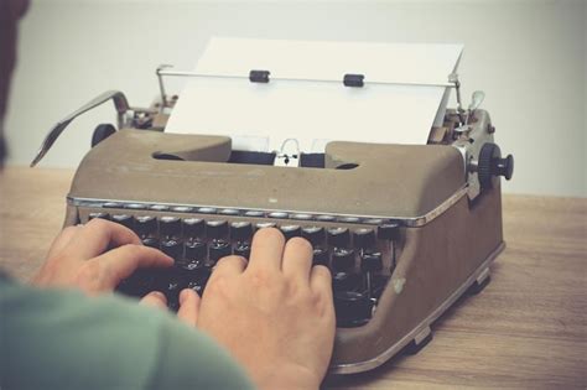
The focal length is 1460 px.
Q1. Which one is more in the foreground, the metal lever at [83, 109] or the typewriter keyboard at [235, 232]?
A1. the typewriter keyboard

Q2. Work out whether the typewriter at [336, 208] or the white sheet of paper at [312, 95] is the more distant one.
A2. the white sheet of paper

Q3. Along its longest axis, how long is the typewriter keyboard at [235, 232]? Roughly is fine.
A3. 22 centimetres

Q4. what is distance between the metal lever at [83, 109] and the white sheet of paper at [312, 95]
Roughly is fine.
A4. 19 centimetres

